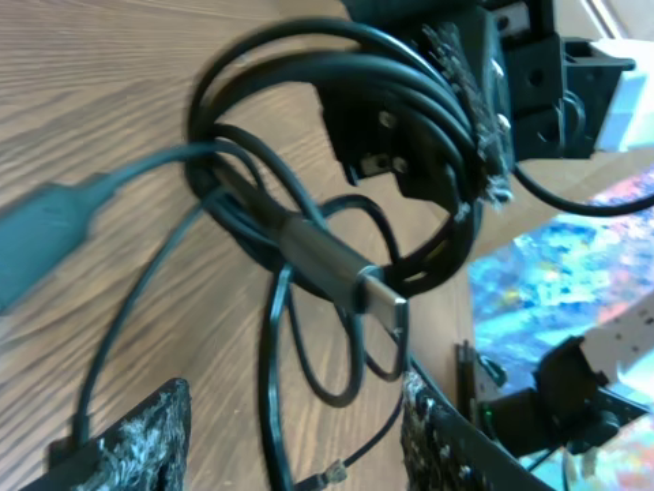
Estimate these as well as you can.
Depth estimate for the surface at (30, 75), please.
Its depth is about 283 mm.
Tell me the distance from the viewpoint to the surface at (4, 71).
Depth: 267 mm.
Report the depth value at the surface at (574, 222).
Maybe 976 mm.
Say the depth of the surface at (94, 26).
I'd say 368 mm.
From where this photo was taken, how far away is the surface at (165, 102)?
It's 393 mm away.
